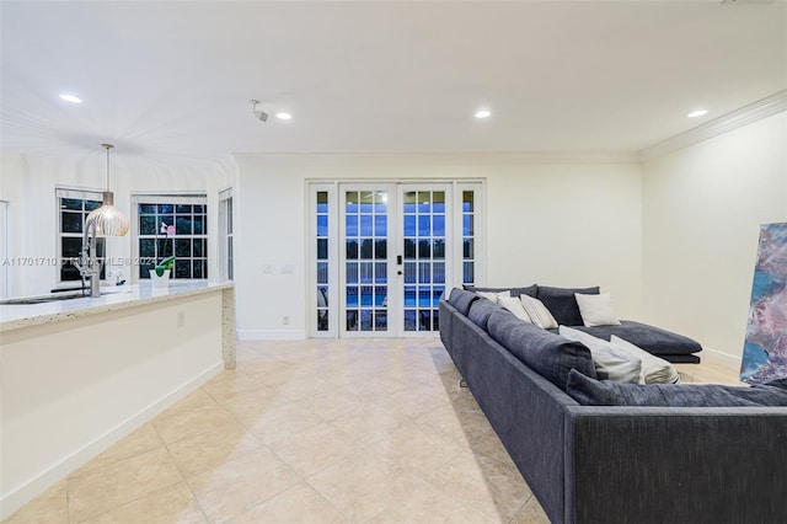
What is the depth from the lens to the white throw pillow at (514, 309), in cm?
349.1
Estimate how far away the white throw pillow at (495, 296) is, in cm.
366.0
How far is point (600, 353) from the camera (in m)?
1.452
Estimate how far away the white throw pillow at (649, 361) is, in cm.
150.0
